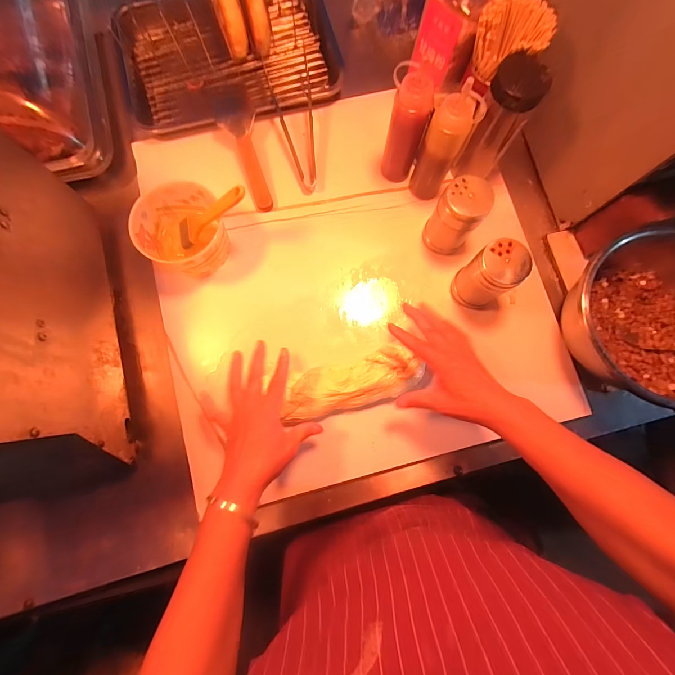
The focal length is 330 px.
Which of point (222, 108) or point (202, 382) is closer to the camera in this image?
point (202, 382)

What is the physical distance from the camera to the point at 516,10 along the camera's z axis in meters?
0.388

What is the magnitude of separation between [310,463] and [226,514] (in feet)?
0.490

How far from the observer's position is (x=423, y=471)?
0.467 meters

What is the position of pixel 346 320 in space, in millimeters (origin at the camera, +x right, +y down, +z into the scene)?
(14, -26, 497)

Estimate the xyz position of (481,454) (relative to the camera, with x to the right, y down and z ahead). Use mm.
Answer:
(205, 166, 474)

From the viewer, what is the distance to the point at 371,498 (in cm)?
46.4

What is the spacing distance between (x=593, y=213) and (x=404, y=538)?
0.504m

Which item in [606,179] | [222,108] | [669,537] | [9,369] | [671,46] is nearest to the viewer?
[669,537]

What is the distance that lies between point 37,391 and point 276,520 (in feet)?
1.006

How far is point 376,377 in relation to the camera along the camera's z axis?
1.444 feet

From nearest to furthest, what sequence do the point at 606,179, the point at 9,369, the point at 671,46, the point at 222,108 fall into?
1. the point at 9,369
2. the point at 671,46
3. the point at 606,179
4. the point at 222,108

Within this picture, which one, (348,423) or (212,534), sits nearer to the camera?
(212,534)

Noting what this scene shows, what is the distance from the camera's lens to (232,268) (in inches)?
19.95

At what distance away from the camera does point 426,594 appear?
280 mm

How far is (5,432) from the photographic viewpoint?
10.87 inches

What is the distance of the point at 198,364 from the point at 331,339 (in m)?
0.197

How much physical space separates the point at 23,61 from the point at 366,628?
825 millimetres

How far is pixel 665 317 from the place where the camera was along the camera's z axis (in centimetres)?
47.0

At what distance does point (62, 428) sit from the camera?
1.095 feet

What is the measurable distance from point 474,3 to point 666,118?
0.831ft

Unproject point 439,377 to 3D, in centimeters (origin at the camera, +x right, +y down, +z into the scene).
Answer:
(11.6, 4.5, 37.9)

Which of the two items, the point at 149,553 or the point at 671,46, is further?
the point at 149,553
